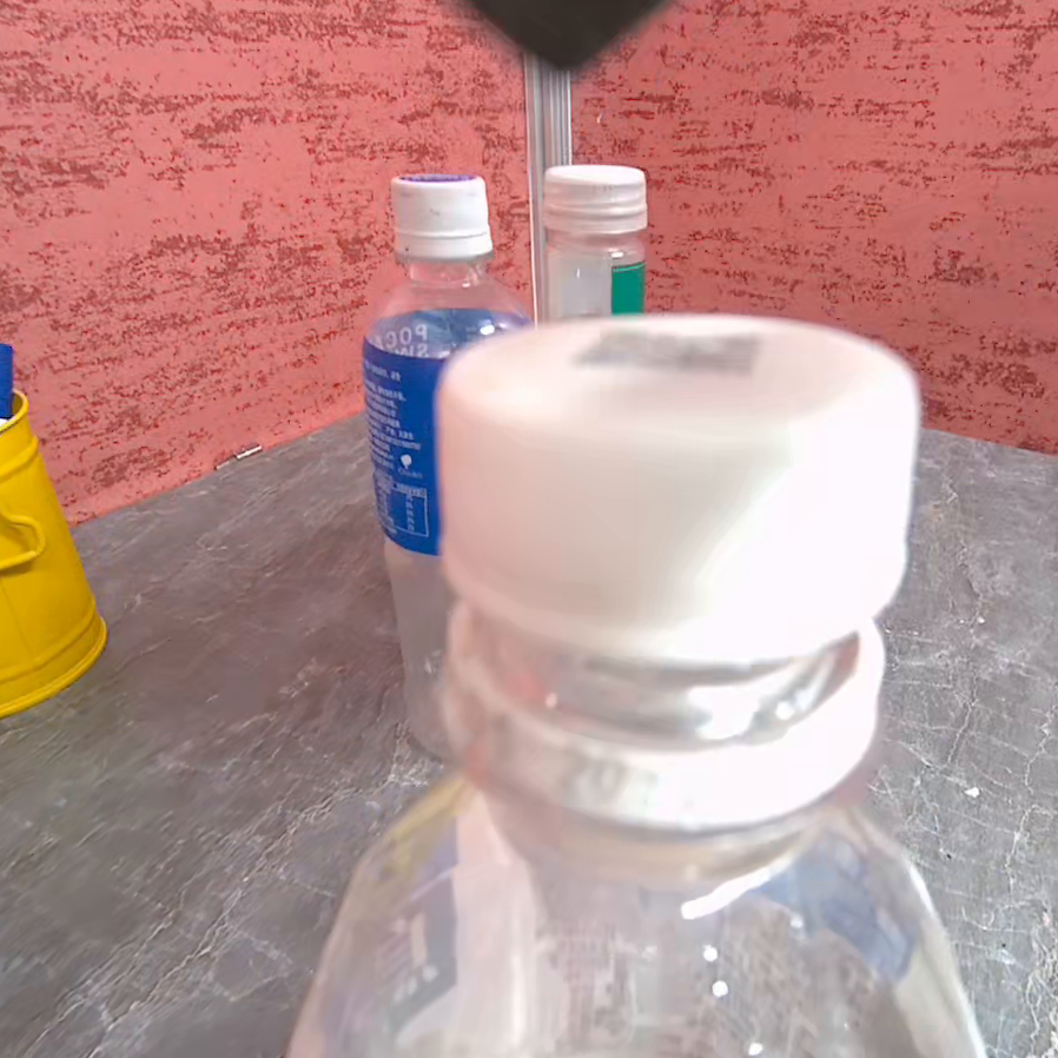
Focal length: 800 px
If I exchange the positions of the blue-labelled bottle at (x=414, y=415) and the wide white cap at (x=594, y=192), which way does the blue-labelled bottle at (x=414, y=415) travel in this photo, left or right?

right

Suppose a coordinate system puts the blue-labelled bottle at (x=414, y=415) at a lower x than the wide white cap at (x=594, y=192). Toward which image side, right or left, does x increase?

right

